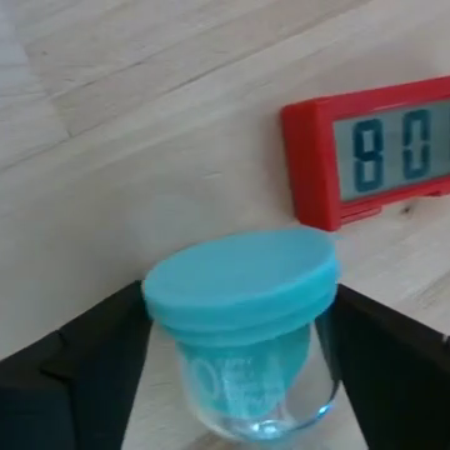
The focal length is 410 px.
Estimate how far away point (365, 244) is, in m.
0.123
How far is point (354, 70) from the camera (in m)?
0.113
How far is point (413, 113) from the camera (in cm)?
10.7
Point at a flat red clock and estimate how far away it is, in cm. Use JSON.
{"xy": [389, 148], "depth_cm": 10.6}
